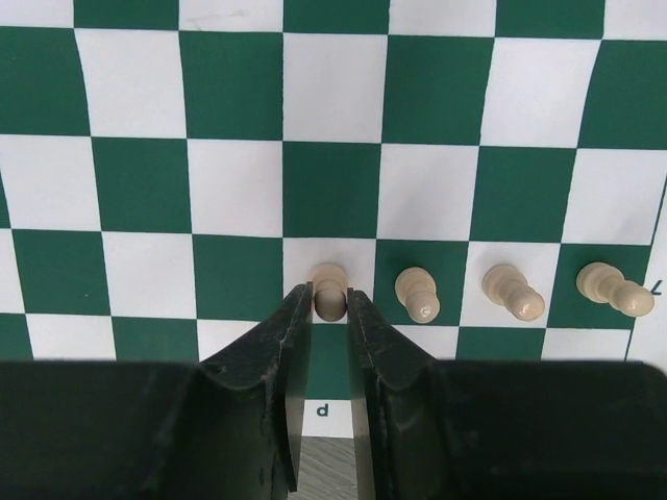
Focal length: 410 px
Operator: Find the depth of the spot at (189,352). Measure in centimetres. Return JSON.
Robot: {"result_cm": 17.6}
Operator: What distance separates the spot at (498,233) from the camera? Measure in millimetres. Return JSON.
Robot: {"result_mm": 161}
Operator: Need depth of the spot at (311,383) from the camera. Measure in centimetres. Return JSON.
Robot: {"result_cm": 17.9}
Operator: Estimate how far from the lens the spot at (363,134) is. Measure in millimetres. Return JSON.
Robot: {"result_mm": 152}
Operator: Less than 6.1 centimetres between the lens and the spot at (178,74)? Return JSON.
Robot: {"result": false}
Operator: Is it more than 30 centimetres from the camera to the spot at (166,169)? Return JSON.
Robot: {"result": false}
